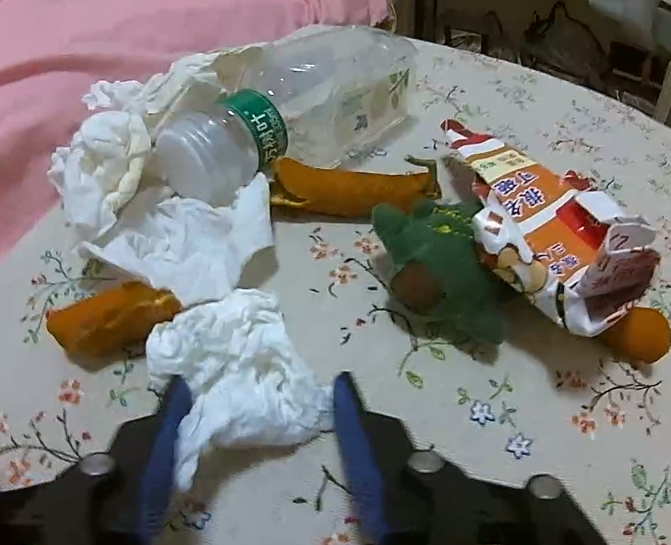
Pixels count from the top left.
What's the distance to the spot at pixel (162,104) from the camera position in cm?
16.1
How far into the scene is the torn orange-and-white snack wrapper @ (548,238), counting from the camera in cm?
14.5
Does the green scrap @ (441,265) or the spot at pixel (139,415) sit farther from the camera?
green scrap @ (441,265)
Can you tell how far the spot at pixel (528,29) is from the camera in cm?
123.7
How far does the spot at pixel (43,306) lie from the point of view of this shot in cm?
13.6
